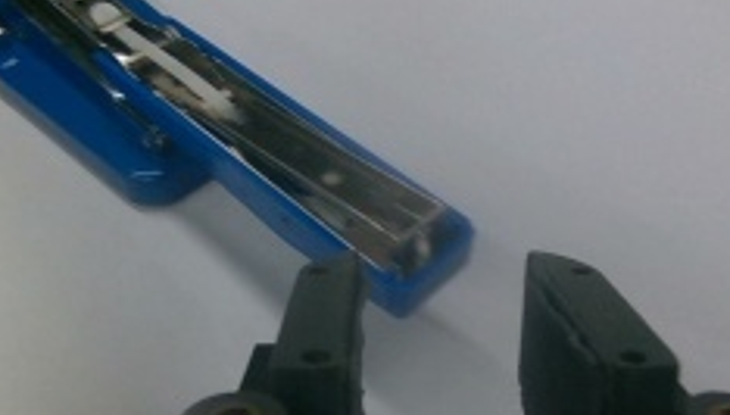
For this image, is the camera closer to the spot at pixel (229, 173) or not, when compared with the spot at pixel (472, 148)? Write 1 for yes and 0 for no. 1
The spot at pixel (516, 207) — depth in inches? ~7.5 in
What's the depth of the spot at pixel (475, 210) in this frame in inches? ~7.5 in
